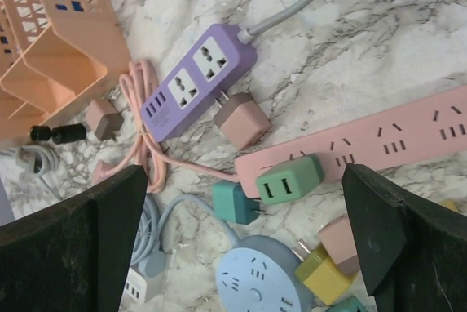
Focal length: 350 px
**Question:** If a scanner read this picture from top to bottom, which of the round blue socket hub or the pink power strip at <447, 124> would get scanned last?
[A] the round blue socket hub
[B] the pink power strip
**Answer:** A

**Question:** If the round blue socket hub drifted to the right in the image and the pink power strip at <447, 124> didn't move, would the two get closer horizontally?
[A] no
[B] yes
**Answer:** B

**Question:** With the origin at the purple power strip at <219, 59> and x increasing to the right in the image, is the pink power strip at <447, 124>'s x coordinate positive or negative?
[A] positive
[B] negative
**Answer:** A

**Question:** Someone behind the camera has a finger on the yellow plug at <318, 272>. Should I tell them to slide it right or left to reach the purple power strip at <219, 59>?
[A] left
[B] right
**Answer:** A

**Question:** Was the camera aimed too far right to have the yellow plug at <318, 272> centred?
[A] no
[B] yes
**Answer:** A

